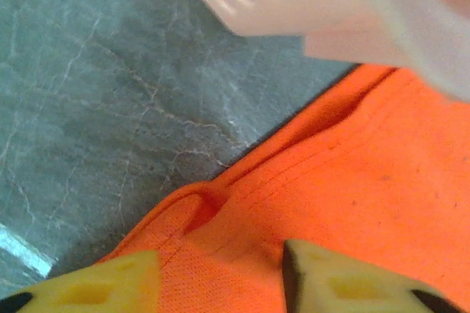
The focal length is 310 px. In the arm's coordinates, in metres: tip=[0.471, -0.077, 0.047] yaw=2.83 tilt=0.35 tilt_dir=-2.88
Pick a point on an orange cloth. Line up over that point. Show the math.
Orange cloth: pixel (362, 177)
Where the gripper would land: (200, 219)
Error right in the image: about 0.071 m
Error up in the image: about 0.009 m
Image right, in the arm's axes = (cos(yaw), sin(yaw)) = (cos(2.83), sin(2.83)) = (-0.952, 0.307)
Image up, in the arm's axes = (-sin(yaw), cos(yaw)) = (-0.307, -0.952)
Move = error right * image right + error up * image up = 0.071 * (-0.952, 0.307) + 0.009 * (-0.307, -0.952) = (-0.070, 0.013) m
New position = tip + move = (0.471, -0.077) + (-0.070, 0.013) = (0.401, -0.064) m
Distance to move = sqrt((-0.070)^2 + 0.013^2) = 0.071 m
Already lined up (within 0.02 m)? 0.071 >= 0.02, so no
